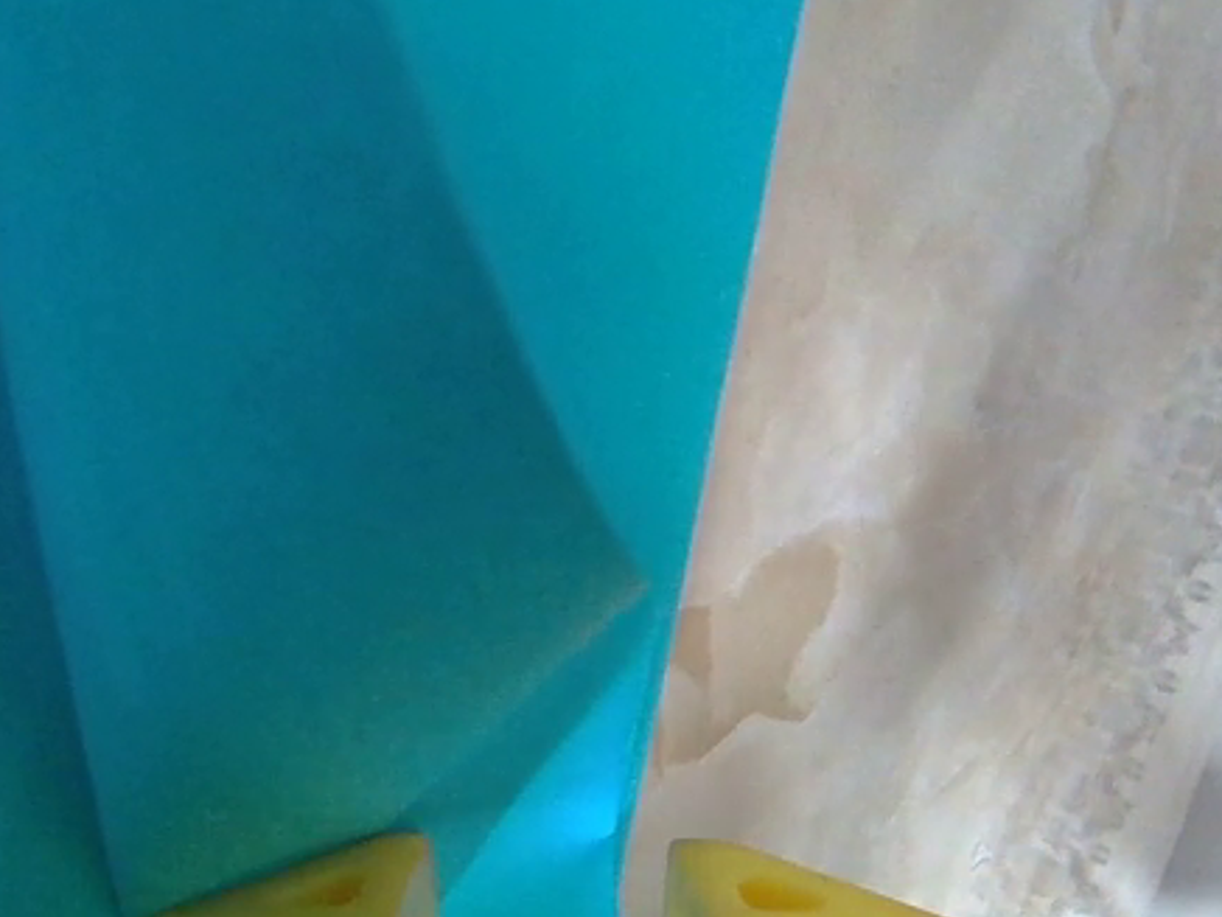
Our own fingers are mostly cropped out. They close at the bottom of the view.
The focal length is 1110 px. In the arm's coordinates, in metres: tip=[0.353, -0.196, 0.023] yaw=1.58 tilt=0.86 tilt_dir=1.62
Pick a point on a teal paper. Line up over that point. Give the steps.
Teal paper: at (169, 576)
Where the gripper would land: (501, 861)
Gap right in the picture ≈ -0.025 m
Gap up in the picture ≈ 0.037 m
Picture right, in the arm's axes = (cos(yaw), sin(yaw)) = (cos(1.58), sin(1.58)) = (-0.009, 1.000)
Picture up, in the arm's axes = (-sin(yaw), cos(yaw)) = (-1.000, -0.009)
Move = gap right × picture right + gap up × picture up = -0.025 × (-0.009, 1.000) + 0.037 × (-1.000, -0.009) = (-0.037, -0.025) m
New position = tip + move = (0.353, -0.196) + (-0.037, -0.025) = (0.316, -0.221) m
Length of the move = √((-0.037)² + (-0.025)²) = 0.045 m
Lined up before moving (within 0.02 m)? 0.045 ≥ 0.02, so no
